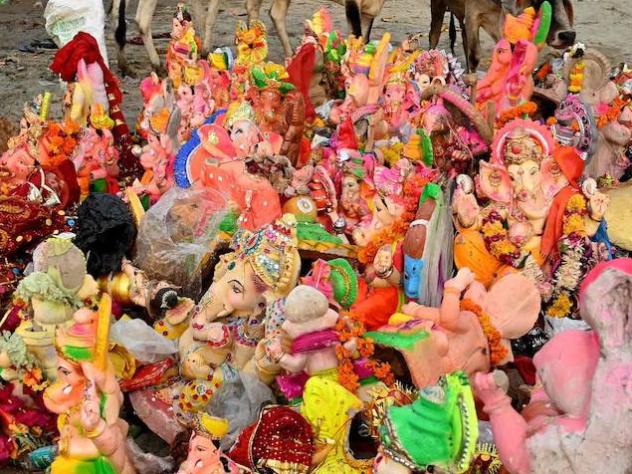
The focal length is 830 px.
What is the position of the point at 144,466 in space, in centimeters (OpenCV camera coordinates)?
(-82, 110, 389)

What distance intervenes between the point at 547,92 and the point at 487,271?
216 cm

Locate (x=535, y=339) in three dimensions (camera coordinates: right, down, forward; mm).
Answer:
(1158, 549, 4584)

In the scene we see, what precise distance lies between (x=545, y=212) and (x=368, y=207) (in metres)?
0.96

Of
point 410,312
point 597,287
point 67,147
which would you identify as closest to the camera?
point 597,287

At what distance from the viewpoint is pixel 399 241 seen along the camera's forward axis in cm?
462

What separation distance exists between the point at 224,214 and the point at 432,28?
20.8 feet

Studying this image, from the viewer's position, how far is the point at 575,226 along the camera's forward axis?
173 inches

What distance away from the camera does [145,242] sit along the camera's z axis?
4911 millimetres

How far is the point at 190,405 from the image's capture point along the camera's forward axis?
4.05 m

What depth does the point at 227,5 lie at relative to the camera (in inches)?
566

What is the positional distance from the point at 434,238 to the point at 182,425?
1595 mm

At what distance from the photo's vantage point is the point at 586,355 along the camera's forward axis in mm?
2900

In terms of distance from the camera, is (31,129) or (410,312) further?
(31,129)

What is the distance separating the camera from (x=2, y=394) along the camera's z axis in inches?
165

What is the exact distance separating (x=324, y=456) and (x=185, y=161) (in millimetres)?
2322

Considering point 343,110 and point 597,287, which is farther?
point 343,110

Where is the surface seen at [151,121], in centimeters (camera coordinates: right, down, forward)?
(-114, -80, 575)

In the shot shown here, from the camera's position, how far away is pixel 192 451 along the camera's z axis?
3012mm

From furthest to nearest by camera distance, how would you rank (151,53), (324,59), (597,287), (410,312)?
1. (151,53)
2. (324,59)
3. (410,312)
4. (597,287)

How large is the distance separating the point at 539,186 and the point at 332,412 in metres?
1.70

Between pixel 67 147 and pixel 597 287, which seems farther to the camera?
pixel 67 147

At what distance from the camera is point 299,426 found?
349 centimetres
